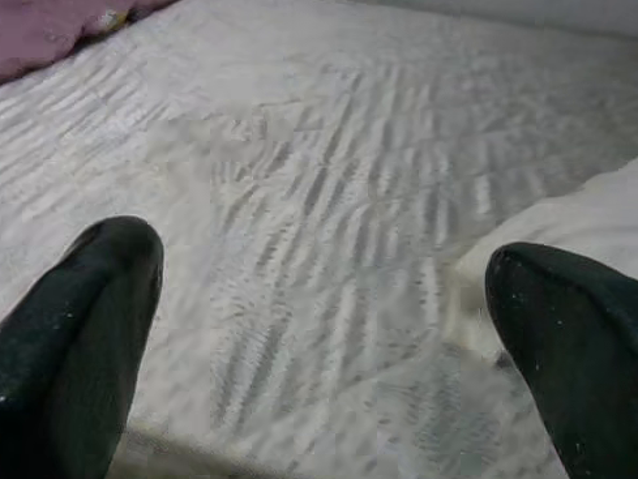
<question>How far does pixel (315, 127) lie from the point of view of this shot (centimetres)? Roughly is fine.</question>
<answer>Approximately 77 centimetres.</answer>
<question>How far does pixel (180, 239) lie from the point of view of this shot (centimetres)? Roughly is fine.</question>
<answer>Approximately 53 centimetres.</answer>
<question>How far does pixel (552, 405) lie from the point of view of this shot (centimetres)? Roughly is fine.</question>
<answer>Approximately 8 centimetres.</answer>
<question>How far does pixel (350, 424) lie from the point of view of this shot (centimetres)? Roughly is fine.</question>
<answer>Approximately 39 centimetres.</answer>
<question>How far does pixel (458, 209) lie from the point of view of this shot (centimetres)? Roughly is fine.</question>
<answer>Approximately 63 centimetres.</answer>
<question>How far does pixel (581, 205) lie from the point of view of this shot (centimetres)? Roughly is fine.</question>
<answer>Approximately 43 centimetres.</answer>
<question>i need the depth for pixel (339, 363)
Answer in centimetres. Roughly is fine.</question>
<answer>Approximately 43 centimetres.</answer>
